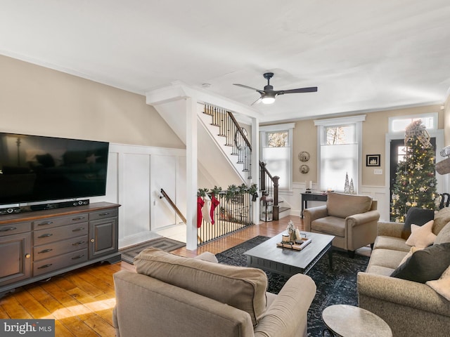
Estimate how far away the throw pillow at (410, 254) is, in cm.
237.4
